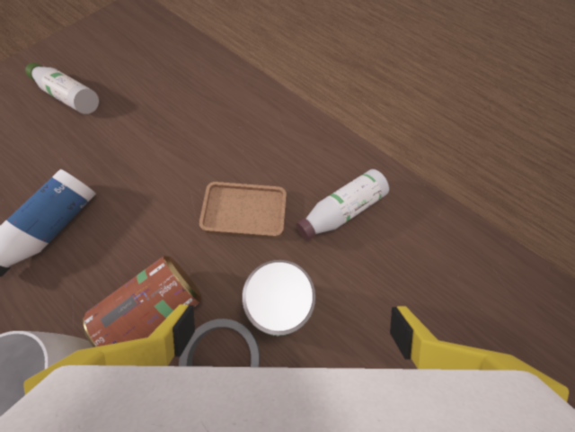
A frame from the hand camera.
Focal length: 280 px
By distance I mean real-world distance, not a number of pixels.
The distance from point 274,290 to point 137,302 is 155mm.
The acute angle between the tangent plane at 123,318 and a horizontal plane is 12°.
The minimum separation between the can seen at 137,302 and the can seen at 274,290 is 60mm.
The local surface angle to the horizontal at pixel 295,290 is 0°.
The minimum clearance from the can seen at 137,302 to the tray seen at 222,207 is 58mm.
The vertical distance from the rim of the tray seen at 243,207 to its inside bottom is 9mm.
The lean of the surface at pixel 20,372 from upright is 5°.
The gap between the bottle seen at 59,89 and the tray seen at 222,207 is 270mm.
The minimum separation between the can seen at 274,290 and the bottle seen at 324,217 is 59mm.
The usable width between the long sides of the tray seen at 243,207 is 71mm.
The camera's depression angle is 67°.
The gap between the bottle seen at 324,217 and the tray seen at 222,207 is 19mm.
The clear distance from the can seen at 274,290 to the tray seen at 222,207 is 60mm.
